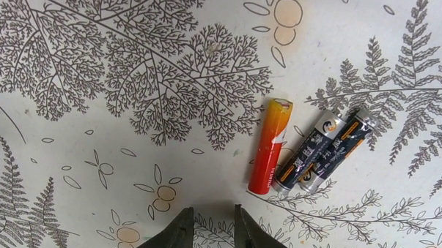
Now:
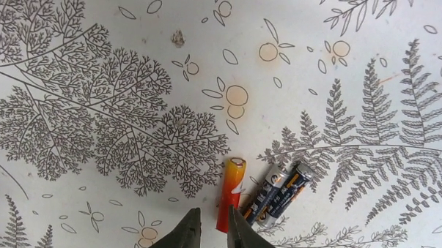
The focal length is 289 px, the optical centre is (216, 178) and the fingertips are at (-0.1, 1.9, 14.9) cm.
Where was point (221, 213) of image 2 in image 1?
[255, 172]
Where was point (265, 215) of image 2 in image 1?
[310, 175]
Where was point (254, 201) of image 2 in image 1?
[299, 156]
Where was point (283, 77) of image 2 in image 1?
out of view
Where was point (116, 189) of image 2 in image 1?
[129, 135]
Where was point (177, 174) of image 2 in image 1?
[205, 118]
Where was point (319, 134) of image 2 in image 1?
[388, 71]
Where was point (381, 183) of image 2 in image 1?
out of view
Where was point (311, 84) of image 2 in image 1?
out of view
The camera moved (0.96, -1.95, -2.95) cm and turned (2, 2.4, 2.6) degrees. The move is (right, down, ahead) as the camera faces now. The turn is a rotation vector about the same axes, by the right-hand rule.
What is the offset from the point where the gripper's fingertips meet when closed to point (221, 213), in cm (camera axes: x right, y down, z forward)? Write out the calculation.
In image 1: (255, 172)
Lens distortion: small
Without the rotation = (255, 172) rotated by (-2, -2.4, -2.6) degrees = (243, 181)
Parallax in y = 181 - 213 = -32 px
Pixels from centre = 181 - 178 = 3 px
Depth = (focal length · move down - pixels from centre · move ahead) / parallax = (289 · (-1.95) - 3 · (-2.95)) / (-32) = (-563.55 - (-8.85)) / (-32) = -554.7 / (-32) = 17.3 cm
Right of the camera = (x - centre x) · depth / focal length = (221 - 216) · 17.3 / 289 = 0.3 cm
Down from the camera = (y - centre y) · depth / focal length = (213 - 178) · 17.3 / 289 = 2.1 cm
Offset = (right, down, depth) - fingertips = (0.3, 2.1, 17.3) - (-0.1, 1.9, 14.9) = (0.4, 0.2, 2.4) cm
Between the fingers? no
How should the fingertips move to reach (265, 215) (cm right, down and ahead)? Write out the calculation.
In image 1: (310, 175)
Lens distortion: small
Without the rotation = (310, 175) rotated by (-2, -2.4, -2.6) degrees = (297, 181)
Parallax in y = 181 - 215 = -34 px
Pixels from centre = 181 - 178 = 3 px
Depth = (focal length · move down - pixels from centre · move ahead) / parallax = (289 · (-1.95) - 3 · (-2.95)) / (-34) = (-563.55 - (-8.85)) / (-34) = -554.7 / (-34) = 16.3 cm
Right of the camera = (x - centre x) · depth / focal length = (265 - 216) · 16.3 / 289 = 2.8 cm
Down from the camera = (y - centre y) · depth / focal length = (215 - 178) · 16.3 / 289 = 2.1 cm
Offset = (right, down, depth) - fingertips = (2.8, 2.1, 16.3) - (-0.1, 1.9, 14.9) = (2.9, 0.2, 1.4) cm
Between the fingers? maybe
